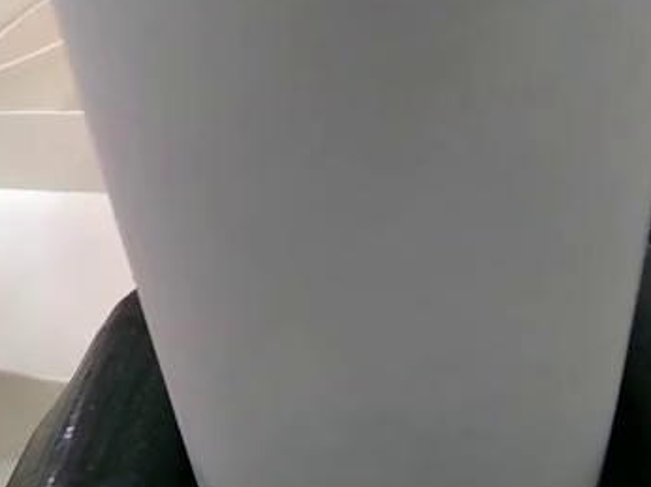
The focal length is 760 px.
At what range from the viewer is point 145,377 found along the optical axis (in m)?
0.064

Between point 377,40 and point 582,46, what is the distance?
0.55 inches

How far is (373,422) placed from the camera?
55 millimetres

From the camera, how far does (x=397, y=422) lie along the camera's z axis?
0.054 m

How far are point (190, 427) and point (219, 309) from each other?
0.041 ft

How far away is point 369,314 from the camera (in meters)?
0.052

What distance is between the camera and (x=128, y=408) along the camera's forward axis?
61 mm

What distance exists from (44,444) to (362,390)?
0.027 m

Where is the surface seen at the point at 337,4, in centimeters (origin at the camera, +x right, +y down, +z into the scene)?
(0.1, -1.5, 4.7)

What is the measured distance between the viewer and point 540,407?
0.181ft

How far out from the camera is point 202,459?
0.062 metres

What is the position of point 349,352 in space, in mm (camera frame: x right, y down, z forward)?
(2, 7, 53)

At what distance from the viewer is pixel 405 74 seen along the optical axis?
4.9 cm

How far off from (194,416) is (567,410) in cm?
2.8

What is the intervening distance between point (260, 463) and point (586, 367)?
0.025m

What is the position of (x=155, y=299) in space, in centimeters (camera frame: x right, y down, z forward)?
(-1.3, 0.4, 5.7)

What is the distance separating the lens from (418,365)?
0.173 feet
